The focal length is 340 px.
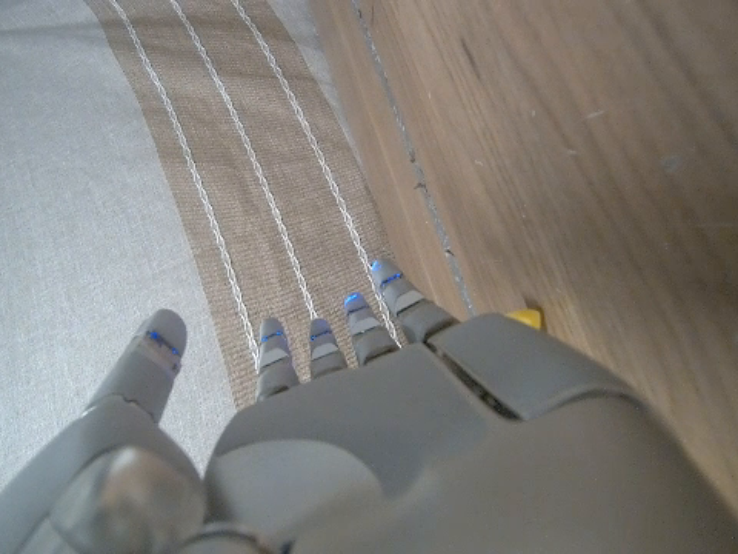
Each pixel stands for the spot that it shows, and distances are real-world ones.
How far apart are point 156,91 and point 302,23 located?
29.7 centimetres

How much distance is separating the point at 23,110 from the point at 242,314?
58.6 centimetres

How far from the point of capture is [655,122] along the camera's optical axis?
0.103 m

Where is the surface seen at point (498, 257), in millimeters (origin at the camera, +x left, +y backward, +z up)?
(-72, -210, 10)

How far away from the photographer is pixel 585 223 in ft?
0.453

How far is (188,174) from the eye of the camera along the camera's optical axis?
1.849 ft

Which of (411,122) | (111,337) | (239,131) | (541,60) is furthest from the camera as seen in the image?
(239,131)

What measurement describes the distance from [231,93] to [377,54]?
16.13 inches

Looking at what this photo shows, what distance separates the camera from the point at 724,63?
86 millimetres

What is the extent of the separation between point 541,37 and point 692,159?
0.062m

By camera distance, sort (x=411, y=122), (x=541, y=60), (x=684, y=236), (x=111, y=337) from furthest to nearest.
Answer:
(x=111, y=337), (x=411, y=122), (x=541, y=60), (x=684, y=236)

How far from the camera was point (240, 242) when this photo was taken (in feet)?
1.781

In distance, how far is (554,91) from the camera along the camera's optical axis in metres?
0.132

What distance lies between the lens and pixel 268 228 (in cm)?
55.1

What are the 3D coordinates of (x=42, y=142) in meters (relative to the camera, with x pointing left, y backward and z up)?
(0.610, -0.564, 0.232)

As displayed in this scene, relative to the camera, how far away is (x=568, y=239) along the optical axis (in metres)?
0.150

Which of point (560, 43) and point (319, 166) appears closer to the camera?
point (560, 43)

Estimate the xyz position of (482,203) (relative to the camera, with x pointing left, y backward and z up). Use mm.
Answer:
(-63, -211, 38)

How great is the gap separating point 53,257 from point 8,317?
0.112 metres

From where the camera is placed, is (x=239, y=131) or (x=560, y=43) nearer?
(x=560, y=43)

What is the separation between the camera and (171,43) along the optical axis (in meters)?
0.628

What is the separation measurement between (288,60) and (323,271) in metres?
0.370
